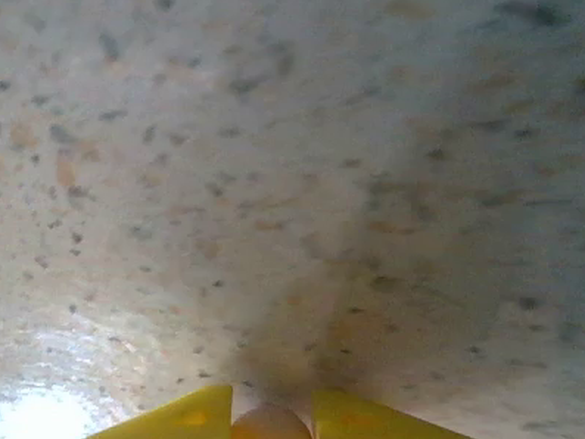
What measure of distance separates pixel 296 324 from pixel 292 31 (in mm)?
46

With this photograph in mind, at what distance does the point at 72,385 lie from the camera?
0.12m

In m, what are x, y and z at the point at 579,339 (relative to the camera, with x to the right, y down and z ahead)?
(0.037, 0.015, 0.076)

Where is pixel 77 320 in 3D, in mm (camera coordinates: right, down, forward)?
(-37, 18, 99)

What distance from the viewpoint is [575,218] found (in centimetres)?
6.4

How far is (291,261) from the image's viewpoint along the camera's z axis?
3.05 inches

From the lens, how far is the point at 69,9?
59 millimetres

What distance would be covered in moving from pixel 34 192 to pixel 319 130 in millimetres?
43

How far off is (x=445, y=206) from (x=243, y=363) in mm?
47

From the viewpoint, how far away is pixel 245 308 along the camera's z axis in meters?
0.09

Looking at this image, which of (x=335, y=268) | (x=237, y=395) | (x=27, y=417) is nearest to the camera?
(x=335, y=268)

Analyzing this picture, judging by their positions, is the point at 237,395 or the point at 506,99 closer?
the point at 506,99

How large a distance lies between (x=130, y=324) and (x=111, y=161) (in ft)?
0.11

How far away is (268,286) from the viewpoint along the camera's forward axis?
0.08 metres

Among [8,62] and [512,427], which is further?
[512,427]

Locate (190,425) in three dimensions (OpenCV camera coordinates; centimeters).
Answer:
(-1.4, 2.7, 7.7)

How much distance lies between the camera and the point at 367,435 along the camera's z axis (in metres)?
0.07

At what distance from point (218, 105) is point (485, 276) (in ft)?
0.13

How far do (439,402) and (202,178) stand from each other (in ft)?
0.17

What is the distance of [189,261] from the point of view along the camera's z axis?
0.269 feet

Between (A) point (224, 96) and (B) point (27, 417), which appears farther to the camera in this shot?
(B) point (27, 417)

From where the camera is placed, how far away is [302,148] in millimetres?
65

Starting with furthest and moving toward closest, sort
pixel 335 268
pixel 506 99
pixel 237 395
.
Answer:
pixel 237 395
pixel 335 268
pixel 506 99
